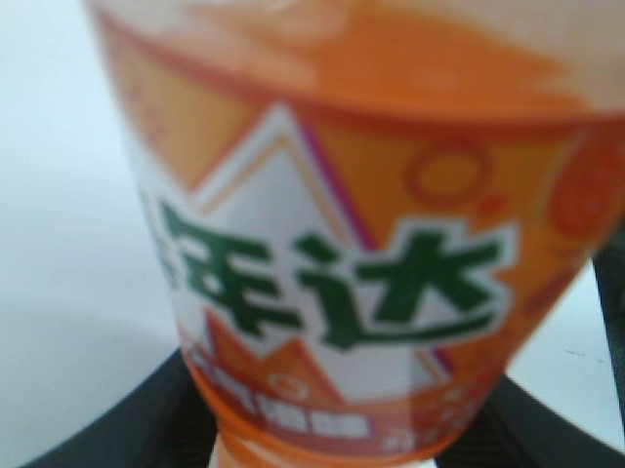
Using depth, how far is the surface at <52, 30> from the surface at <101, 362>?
207 millimetres

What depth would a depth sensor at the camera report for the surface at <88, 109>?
258 millimetres

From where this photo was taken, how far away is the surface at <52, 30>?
282 millimetres

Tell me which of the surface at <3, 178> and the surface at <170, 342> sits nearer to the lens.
the surface at <170, 342>

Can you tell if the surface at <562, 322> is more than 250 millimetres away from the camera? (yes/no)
no

